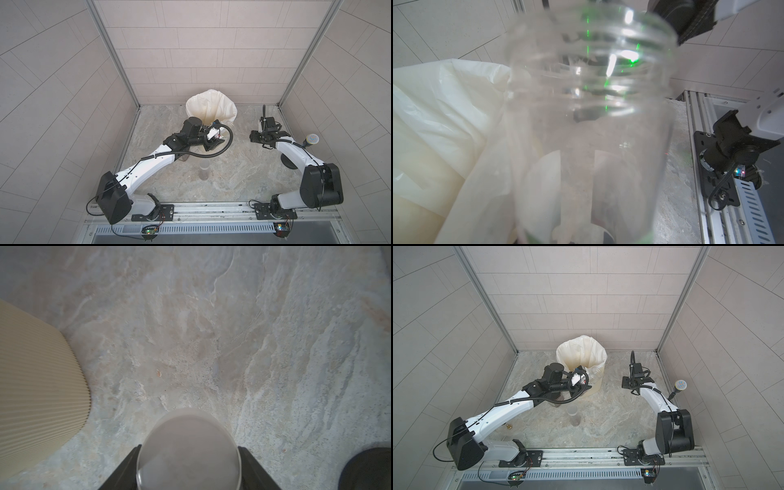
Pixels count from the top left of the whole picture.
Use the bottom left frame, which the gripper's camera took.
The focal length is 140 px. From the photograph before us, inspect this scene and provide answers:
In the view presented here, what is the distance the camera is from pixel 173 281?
9.22 inches

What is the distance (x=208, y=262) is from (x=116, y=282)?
0.546 feet

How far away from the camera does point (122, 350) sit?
9.02 inches

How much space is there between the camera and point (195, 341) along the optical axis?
21.7cm

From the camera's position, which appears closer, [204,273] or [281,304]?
[281,304]

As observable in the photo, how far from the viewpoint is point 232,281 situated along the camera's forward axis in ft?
0.73

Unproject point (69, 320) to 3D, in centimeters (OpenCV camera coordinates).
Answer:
(-21.7, -9.3, 24.8)

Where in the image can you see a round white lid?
[189, 436]

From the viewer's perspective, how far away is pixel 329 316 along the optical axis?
0.20 metres

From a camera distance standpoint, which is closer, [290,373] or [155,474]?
[155,474]

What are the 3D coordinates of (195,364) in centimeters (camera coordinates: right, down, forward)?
(0.9, -1.6, 21.2)

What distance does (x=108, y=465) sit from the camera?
209 millimetres

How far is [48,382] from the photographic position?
0.17 m

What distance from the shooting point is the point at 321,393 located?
0.19m

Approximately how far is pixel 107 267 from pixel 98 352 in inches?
5.96

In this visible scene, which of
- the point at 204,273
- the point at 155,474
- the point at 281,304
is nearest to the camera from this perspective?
the point at 155,474

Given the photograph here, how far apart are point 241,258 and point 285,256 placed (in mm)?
69

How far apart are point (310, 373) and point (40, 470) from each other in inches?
17.26
